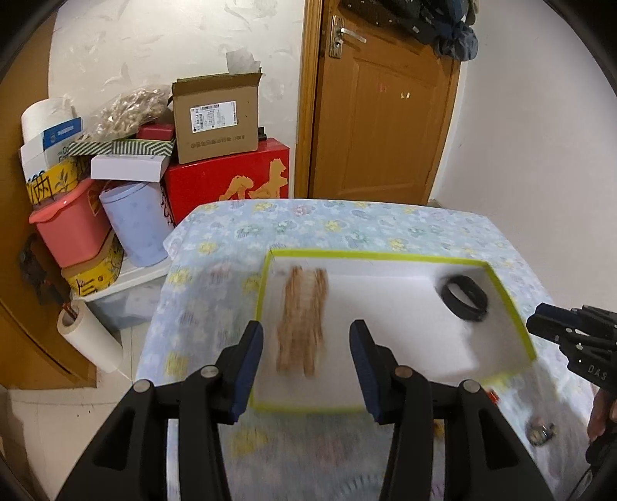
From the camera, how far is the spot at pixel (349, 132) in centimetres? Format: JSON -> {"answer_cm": 85.7}
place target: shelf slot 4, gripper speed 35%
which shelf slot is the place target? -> The place target is shelf slot 4.
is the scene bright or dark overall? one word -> Bright
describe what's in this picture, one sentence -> Black gripper fingers reach over a covered table holding a white tray with a green rim, a black ring and a bundle of tan strips, with stacked boxes and a wooden door behind.
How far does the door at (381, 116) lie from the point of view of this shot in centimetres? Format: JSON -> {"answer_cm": 85.1}
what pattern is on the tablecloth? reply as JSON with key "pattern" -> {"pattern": "floral"}
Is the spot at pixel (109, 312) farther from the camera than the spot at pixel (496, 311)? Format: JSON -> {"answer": true}
